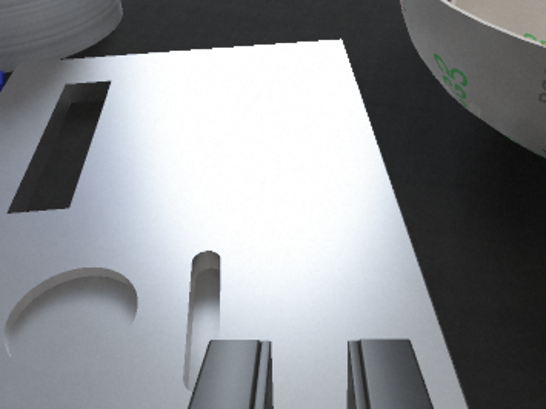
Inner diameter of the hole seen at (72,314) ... 1.2 inches
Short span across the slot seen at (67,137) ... 0.7 inches
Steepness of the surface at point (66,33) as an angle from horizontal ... 90 deg
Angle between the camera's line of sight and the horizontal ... 41 deg
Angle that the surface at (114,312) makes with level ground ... 0 deg
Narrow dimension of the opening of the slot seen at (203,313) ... 0.3 inches
